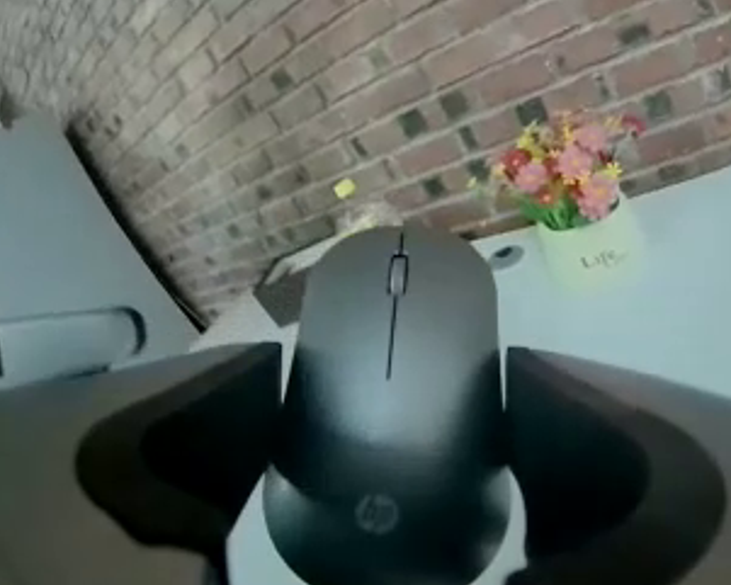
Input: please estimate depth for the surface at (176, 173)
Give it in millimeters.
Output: The surface at (176, 173) has a depth from the camera of 856 mm.
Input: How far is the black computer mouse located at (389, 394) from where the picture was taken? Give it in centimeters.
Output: The camera sees the black computer mouse located at (389, 394) at a depth of 9.0 cm.
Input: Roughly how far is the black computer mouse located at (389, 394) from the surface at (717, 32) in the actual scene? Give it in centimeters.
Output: The real-world distance between the black computer mouse located at (389, 394) and the surface at (717, 32) is approximately 59.2 cm.
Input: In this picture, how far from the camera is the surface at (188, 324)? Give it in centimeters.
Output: In this image, the depth of the surface at (188, 324) is roughly 118.8 cm.
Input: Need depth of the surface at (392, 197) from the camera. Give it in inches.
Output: From the lens, the surface at (392, 197) is about 25.7 in away.
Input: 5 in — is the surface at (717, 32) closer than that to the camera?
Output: no
